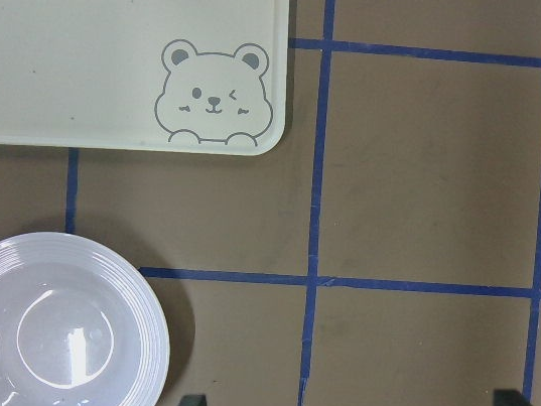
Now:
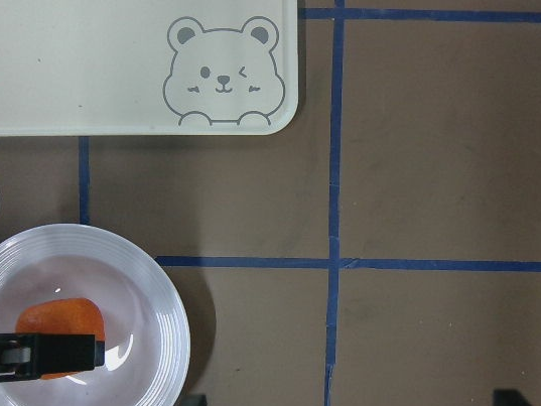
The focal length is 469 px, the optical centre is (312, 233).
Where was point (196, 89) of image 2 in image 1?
[187, 108]
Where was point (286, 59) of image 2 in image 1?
[275, 85]
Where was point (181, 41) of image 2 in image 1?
[175, 62]
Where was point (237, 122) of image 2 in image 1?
[225, 142]
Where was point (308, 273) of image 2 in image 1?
[287, 289]
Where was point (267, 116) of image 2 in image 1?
[254, 138]
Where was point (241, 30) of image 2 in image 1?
[233, 55]
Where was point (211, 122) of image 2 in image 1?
[199, 140]
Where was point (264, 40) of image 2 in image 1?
[255, 66]
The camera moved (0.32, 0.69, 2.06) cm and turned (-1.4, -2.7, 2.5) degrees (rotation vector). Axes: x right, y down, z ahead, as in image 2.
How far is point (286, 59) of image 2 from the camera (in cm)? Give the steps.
In image 1: (275, 85)
Lens distortion: small
Corrected for the turn = (275, 85) rotated by (1.4, 2.7, -2.5) degrees = (290, 74)
Disparity in y = 74 - 59 = 15 px
Pixels from centre = 74 - 233 = -159 px
Depth = (focal length * move down - pixels from centre * move ahead) / disparity = (469 * 0.69 - (-159) * 2.06) / 15 = (323.61 - (-327.54)) / 15 = 651.15 / 15 = 43.4 cm
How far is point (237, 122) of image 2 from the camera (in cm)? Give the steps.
In image 1: (225, 142)
Lens distortion: small
Corrected for the turn = (225, 142) rotated by (1.4, 2.7, -2.5) degrees = (243, 134)
Disparity in y = 134 - 122 = 12 px
Pixels from centre = 134 - 233 = -99 px
Depth = (focal length * move down - pixels from centre * move ahead) / disparity = (469 * 0.69 - (-99) * 2.06) / 12 = (323.61 - (-203.94)) / 12 = 527.55 / 12 = 44.0 cm
